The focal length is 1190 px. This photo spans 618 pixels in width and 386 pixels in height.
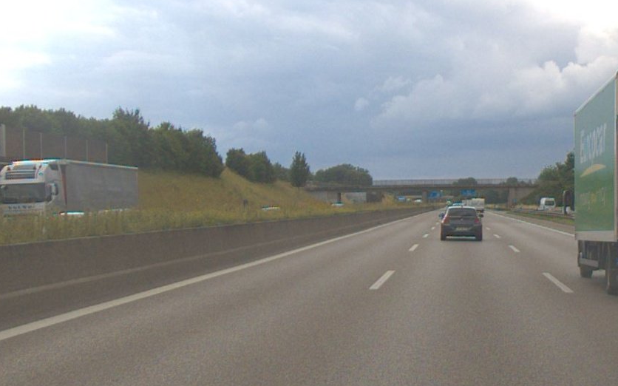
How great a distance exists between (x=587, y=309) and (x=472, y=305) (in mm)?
1734

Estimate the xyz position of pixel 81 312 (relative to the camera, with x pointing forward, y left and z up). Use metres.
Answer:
(16.96, 3.08, -1.56)

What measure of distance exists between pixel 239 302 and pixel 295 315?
230 centimetres

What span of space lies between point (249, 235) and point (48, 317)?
18.1m

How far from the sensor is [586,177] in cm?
2258

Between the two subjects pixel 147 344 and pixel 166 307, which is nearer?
pixel 147 344

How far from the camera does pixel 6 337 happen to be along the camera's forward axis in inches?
552

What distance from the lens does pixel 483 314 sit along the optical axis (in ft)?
53.4

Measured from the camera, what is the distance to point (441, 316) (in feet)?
52.5

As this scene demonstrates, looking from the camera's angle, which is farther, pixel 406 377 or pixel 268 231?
pixel 268 231

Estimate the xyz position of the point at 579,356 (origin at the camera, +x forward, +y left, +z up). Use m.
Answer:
(11.77, -2.71, -1.57)

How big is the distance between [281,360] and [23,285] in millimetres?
6244

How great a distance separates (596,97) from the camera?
20673mm

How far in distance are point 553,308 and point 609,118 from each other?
11.9ft

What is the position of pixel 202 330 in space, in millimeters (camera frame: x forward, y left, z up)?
(14622, 1256, -1565)

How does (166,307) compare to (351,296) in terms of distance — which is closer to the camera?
(166,307)

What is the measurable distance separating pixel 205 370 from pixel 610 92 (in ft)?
33.1

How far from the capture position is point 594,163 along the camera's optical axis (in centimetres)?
2065

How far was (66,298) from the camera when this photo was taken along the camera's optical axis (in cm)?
1841

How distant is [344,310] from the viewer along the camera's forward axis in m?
16.9

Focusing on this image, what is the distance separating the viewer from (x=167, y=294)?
20.0 meters

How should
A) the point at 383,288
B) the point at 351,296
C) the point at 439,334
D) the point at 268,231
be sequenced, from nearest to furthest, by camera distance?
the point at 439,334 < the point at 351,296 < the point at 383,288 < the point at 268,231

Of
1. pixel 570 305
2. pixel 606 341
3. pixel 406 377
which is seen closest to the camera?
pixel 406 377
